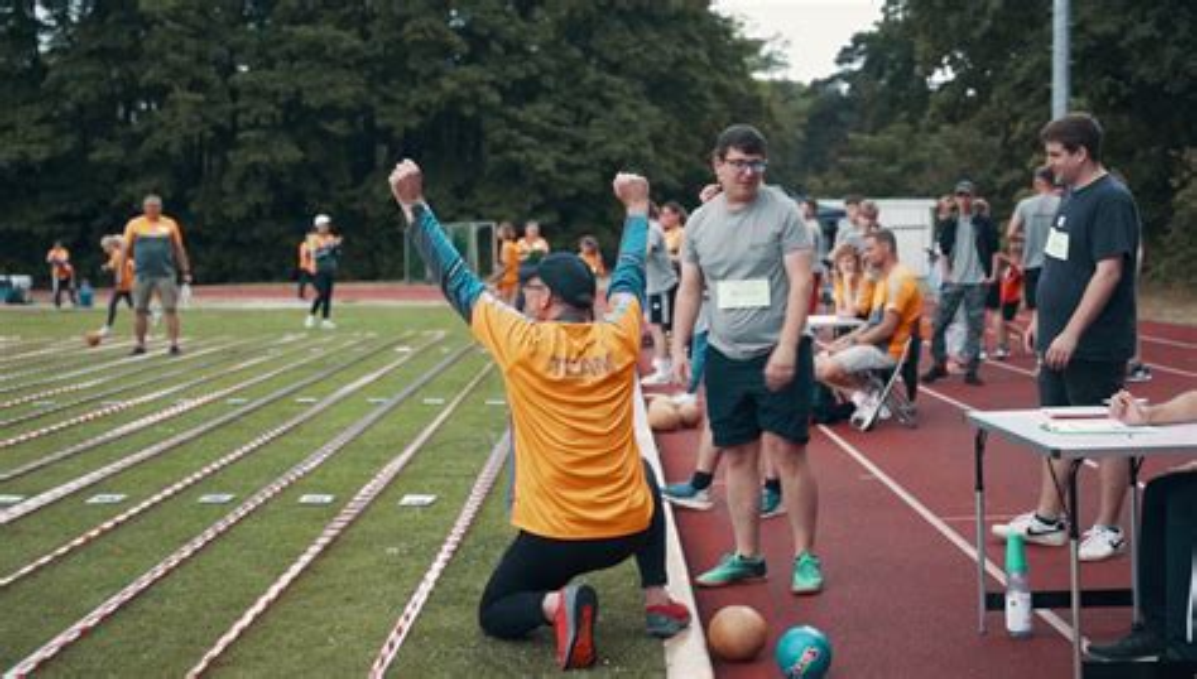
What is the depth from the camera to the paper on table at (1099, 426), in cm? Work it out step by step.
Opposite edges: (1043, 428), (1142, 428)
True size across the view ≈ 33.7 cm
Apparent size = 1142 − 1043 = 99 px
Focal length ≈ 1430 px
Depth = focal length × true size ÷ apparent size = 1430 × 33.7 ÷ 99 = 486.8 cm
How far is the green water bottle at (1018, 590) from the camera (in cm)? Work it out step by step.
Opposite edges: (1018, 533), (1018, 636)
True size across the view ≈ 39.0 cm
Apparent size = 636 − 533 = 103 px
Depth = focal length × true size ÷ apparent size = 1430 × 39.0 ÷ 103 = 541.5 cm
